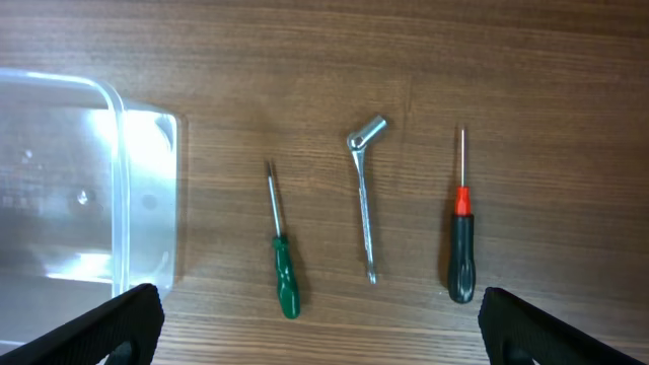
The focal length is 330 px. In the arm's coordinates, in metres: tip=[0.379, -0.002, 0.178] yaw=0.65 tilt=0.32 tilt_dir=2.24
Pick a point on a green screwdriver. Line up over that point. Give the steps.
Green screwdriver: pixel (287, 284)
Going straight down, the gripper lands at: (324, 196)
Offset right in the image ≈ -0.031 m
Offset up in the image ≈ -0.074 m
Image right, in the arm's axes = (cos(yaw), sin(yaw)) = (cos(0.65), sin(0.65)) = (0.796, 0.605)
Image up, in the arm's axes = (-sin(yaw), cos(yaw)) = (-0.605, 0.796)
Move = offset right × image right + offset up × image up = -0.031 × (0.796, 0.605) + (-0.074) × (-0.605, 0.796) = (0.020, -0.078) m
Target = tip + move = (0.379, -0.002) + (0.020, -0.078) = (0.399, -0.080) m
Length of the move = √(0.020² + (-0.078)²) = 0.081 m
Lined up before the move (within 0.02 m)? 0.081 ≥ 0.02, so no
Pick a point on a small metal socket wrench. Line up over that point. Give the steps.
Small metal socket wrench: pixel (359, 140)
Going straight down, the gripper lands at: (324, 196)
Offset right in the image ≈ 0.029 m
Offset up in the image ≈ 0.047 m
Image right, in the arm's axes = (cos(yaw), sin(yaw)) = (cos(0.65), sin(0.65)) = (0.796, 0.605)
Image up, in the arm's axes = (-sin(yaw), cos(yaw)) = (-0.605, 0.796)
Move = offset right × image right + offset up × image up = 0.029 × (0.796, 0.605) + 0.047 × (-0.605, 0.796) = (-0.005, 0.055) m
Target = tip + move = (0.379, -0.002) + (-0.005, 0.055) = (0.374, 0.053) m
Length of the move = √((-0.005)² + 0.055²) = 0.055 m
Lined up before the move (within 0.02 m)? 0.055 ≥ 0.02, so no
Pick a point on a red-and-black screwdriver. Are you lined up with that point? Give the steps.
Red-and-black screwdriver: pixel (462, 265)
Going straight down, the gripper lands at: (324, 196)
Offset right in the image ≈ 0.114 m
Offset up in the image ≈ -0.054 m
Image right, in the arm's axes = (cos(yaw), sin(yaw)) = (cos(0.65), sin(0.65)) = (0.796, 0.605)
Image up, in the arm's axes = (-sin(yaw), cos(yaw)) = (-0.605, 0.796)
Move = offset right × image right + offset up × image up = 0.114 × (0.796, 0.605) + (-0.054) × (-0.605, 0.796) = (0.123, 0.026) m
Target = tip + move = (0.379, -0.002) + (0.123, 0.026) = (0.502, 0.024) m
Length of the move = √(0.123² + 0.026²) = 0.126 m
Lined up (within 0.02 m)? 0.126 ≥ 0.02, so no
